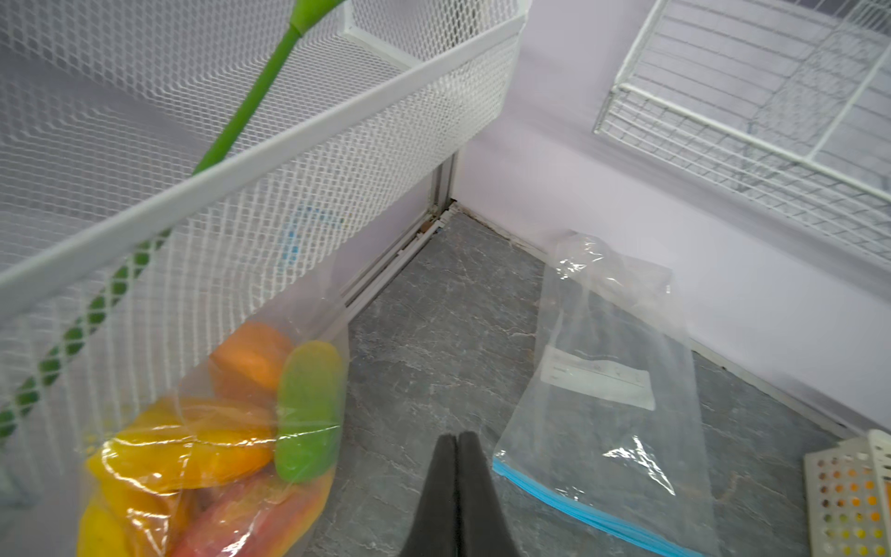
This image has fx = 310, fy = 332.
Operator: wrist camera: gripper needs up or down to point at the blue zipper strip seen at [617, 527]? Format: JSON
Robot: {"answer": "down"}
